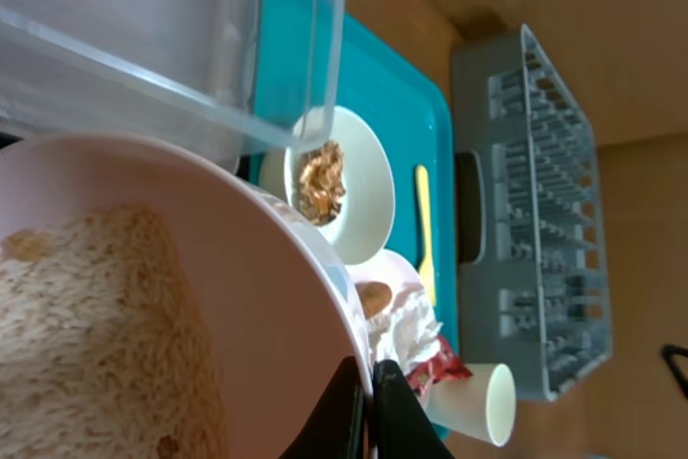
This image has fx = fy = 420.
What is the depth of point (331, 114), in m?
0.213
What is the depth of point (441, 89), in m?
0.558
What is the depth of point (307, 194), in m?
0.306
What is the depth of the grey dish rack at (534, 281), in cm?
54.1
